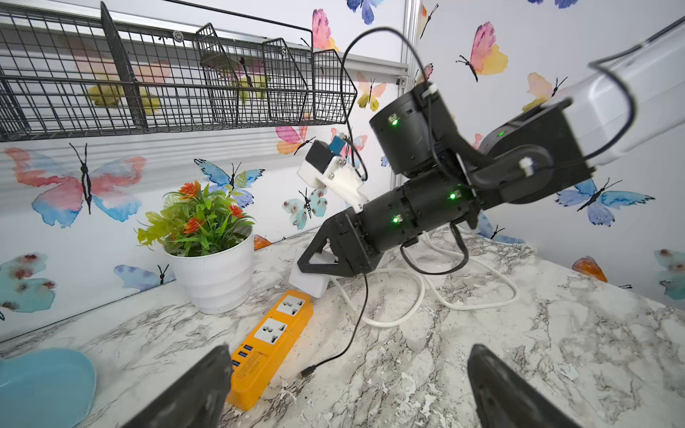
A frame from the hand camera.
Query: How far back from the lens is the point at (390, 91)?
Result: About 75.5 centimetres
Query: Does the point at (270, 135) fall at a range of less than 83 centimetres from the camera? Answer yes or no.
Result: Yes
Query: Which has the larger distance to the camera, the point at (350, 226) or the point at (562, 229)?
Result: The point at (562, 229)
